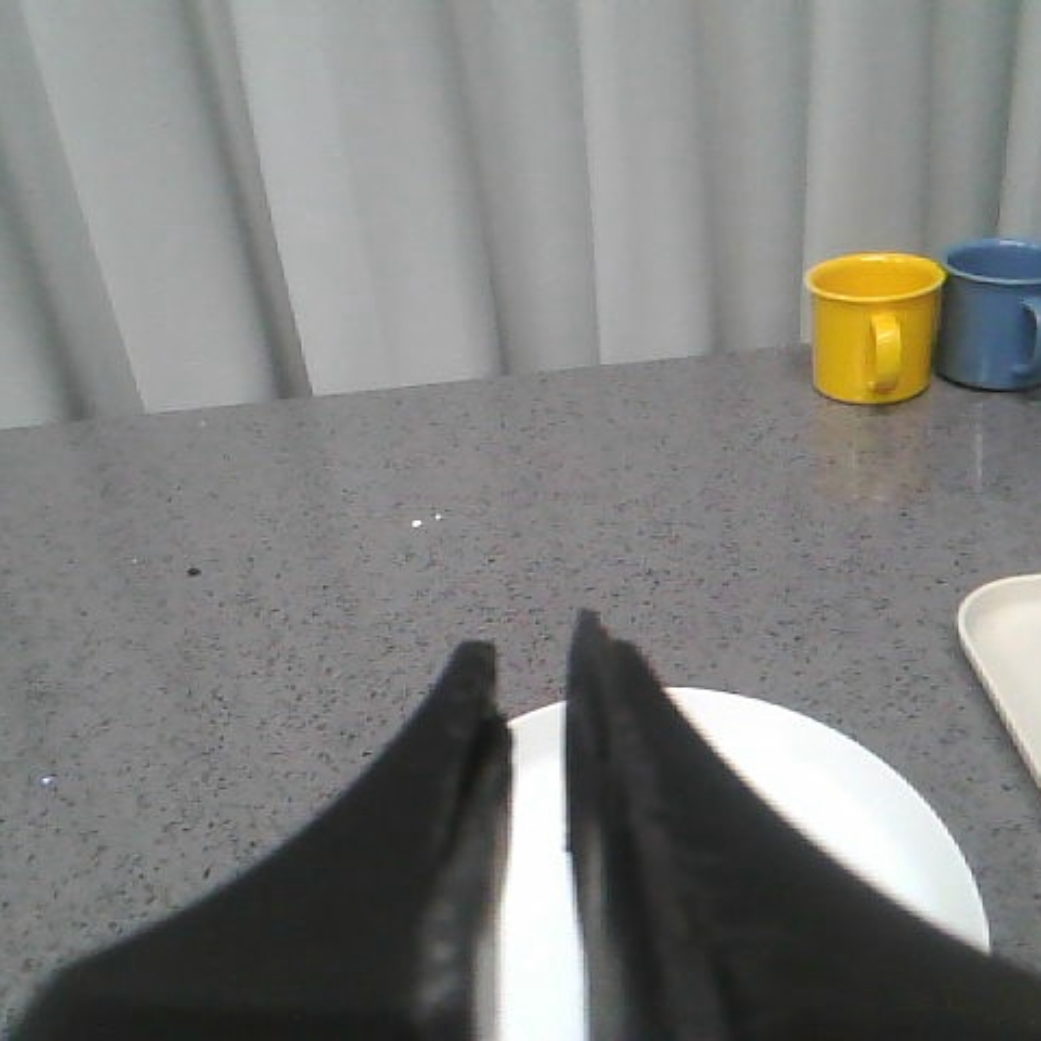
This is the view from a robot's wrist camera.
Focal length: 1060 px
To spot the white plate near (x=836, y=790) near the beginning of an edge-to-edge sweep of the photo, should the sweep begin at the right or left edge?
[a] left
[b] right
[b]
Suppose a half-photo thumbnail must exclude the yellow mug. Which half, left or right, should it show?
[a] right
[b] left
[b]
